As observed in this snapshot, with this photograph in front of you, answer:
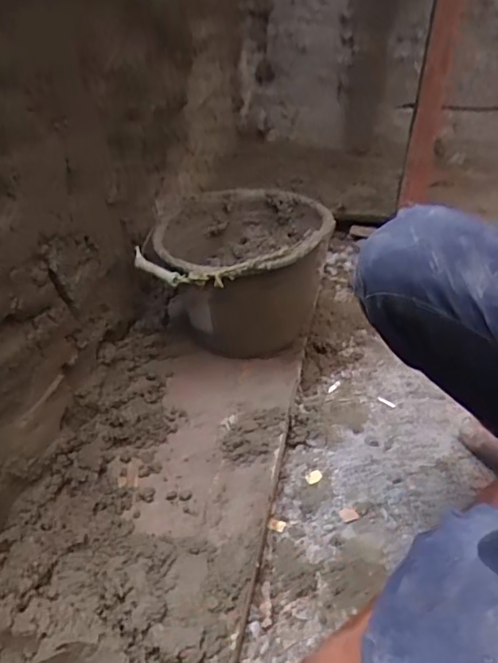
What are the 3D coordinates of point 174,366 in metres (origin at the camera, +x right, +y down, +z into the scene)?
(-0.123, 0.057, 0.851)

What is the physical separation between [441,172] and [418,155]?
34.0 centimetres

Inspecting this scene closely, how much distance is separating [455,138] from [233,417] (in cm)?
114.8

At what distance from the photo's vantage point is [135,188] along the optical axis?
3.023ft

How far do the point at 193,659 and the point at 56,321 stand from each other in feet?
1.366

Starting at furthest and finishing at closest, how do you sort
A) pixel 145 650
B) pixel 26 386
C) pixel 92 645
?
pixel 26 386 > pixel 145 650 > pixel 92 645

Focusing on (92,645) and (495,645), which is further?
(92,645)

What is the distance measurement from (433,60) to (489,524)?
1.106 meters

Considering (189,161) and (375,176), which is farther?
(375,176)

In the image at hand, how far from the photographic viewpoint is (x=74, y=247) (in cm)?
68.4

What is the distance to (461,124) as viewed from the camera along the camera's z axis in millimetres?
1438

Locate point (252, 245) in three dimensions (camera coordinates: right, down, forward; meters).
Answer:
(0.006, -0.148, 0.879)

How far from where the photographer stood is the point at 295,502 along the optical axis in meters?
0.684

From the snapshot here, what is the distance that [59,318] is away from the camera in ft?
2.180

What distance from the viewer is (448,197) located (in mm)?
1469

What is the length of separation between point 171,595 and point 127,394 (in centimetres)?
32.2

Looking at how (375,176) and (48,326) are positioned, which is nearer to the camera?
(48,326)

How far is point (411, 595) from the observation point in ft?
0.648

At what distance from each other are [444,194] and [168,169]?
2.790 feet

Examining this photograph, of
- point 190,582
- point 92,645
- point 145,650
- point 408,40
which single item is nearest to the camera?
point 92,645

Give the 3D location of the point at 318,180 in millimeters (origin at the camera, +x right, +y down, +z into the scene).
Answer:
(193, -420, 1422)

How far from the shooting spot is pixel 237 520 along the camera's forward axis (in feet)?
2.006

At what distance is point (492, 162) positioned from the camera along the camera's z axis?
1.481 metres
